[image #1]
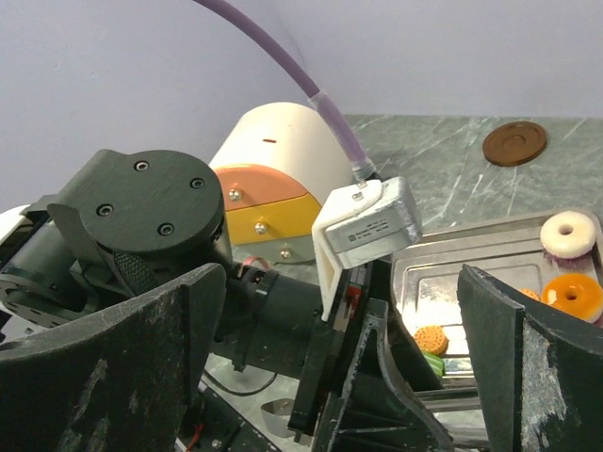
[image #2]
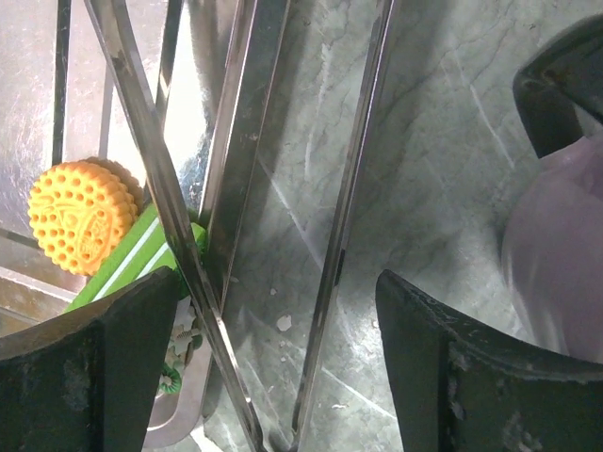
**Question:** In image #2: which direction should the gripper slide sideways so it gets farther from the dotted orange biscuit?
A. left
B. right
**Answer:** B

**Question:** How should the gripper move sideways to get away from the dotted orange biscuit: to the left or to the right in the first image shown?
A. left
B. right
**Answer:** A

